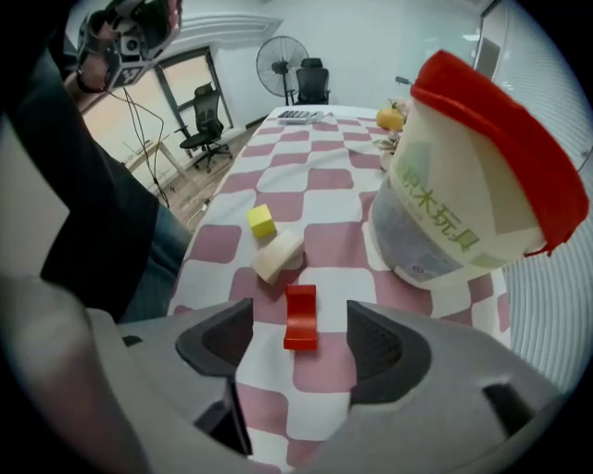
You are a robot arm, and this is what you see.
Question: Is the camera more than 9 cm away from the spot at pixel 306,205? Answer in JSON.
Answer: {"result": true}

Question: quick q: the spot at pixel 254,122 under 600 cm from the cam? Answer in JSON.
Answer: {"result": true}

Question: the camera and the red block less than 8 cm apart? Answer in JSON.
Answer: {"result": false}

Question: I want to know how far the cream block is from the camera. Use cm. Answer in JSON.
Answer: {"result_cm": 14.8}

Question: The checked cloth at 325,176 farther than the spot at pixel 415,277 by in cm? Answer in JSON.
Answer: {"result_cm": 12.3}

